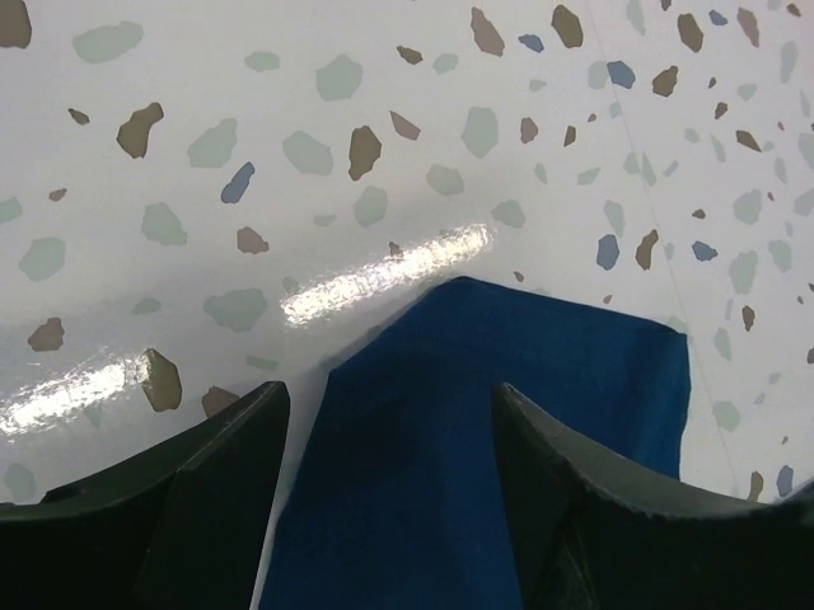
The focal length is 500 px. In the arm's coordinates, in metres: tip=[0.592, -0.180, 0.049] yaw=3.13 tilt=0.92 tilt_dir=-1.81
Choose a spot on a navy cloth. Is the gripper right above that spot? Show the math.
Navy cloth: pixel (394, 520)
Where the gripper would land: (365, 381)
Error right in the image ~ 0.012 m
Error up in the image ~ -0.050 m
Image right, in the arm's axes = (cos(yaw), sin(yaw)) = (cos(3.13), sin(3.13)) = (-1.000, 0.012)
Image up, in the arm's axes = (-sin(yaw), cos(yaw)) = (-0.012, -1.000)
Move = error right * image right + error up * image up = 0.012 * (-1.000, 0.012) + (-0.050) * (-0.012, -1.000) = (-0.011, 0.050) m
New position = tip + move = (0.592, -0.180) + (-0.011, 0.050) = (0.581, -0.130) m
Distance to move = sqrt((-0.011)**2 + 0.050**2) = 0.051 m
Lined up (within 0.02 m)? 0.051 >= 0.02, so no
